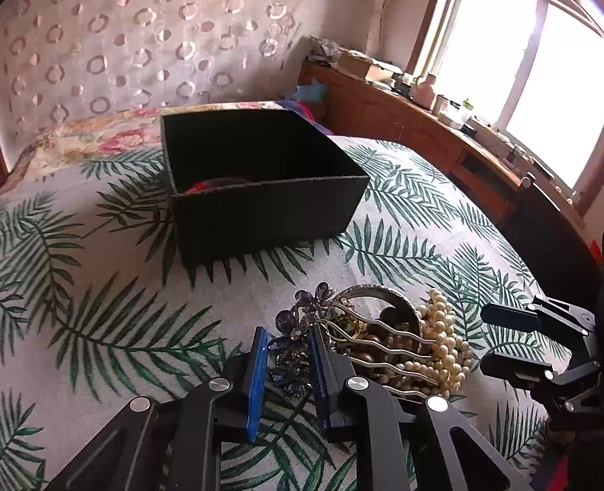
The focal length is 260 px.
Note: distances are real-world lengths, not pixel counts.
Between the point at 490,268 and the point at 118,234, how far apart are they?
363mm

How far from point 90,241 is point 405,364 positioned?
0.223 meters

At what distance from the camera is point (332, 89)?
65.40 inches

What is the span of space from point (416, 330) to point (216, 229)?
128 mm

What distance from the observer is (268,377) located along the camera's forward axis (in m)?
0.120

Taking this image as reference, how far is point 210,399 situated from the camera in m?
0.065

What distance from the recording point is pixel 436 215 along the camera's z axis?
0.283 m

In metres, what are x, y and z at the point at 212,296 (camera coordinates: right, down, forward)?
(-0.052, 0.029, 0.144)

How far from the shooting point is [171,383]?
0.339ft

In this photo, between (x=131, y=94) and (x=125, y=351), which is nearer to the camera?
(x=125, y=351)

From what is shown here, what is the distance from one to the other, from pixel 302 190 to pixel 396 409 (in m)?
0.121

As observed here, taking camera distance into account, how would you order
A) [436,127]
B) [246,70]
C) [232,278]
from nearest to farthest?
[232,278] → [436,127] → [246,70]

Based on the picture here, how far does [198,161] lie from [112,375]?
0.187m

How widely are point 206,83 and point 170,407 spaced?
6.876ft

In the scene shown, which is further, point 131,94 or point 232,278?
point 131,94

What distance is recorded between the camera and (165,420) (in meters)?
0.056

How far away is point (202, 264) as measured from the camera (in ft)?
0.515

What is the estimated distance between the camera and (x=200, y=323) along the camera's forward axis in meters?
0.130

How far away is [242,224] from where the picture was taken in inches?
5.80

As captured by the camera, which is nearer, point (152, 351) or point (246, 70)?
point (152, 351)

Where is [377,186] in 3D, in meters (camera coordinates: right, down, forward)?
(0.086, -0.068, 0.286)

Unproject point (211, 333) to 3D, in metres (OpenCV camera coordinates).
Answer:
(-0.049, 0.047, 0.128)

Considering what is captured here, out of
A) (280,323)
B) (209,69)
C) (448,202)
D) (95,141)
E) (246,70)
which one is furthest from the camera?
(246,70)
